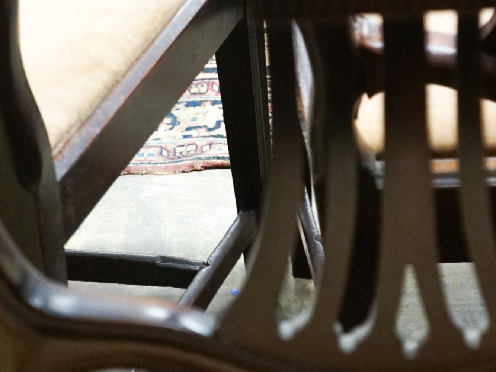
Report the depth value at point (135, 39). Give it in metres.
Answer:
Roughly 1.767 metres
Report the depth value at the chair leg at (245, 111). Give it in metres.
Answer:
Roughly 2.023 metres
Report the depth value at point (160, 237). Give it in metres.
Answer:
Roughly 2.219 metres
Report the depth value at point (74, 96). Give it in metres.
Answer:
Roughly 1.698 metres
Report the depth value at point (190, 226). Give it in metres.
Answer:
Roughly 2.233 metres
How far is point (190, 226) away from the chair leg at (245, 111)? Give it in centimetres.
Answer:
Roughly 27.3 centimetres
